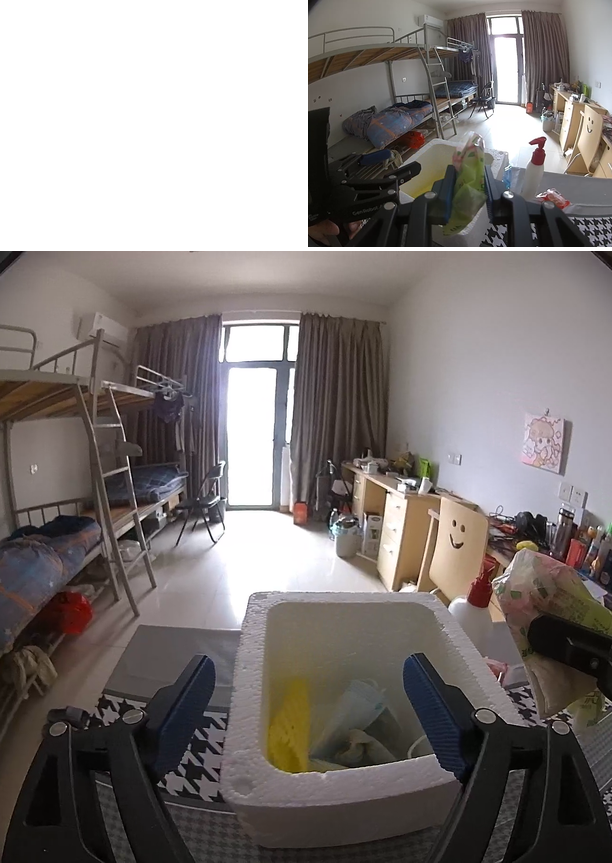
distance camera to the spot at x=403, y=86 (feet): 8.6
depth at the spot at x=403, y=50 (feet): 5.2
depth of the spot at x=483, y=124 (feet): 8.5
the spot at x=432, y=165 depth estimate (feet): 1.0
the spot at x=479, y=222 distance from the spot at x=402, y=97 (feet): 8.8
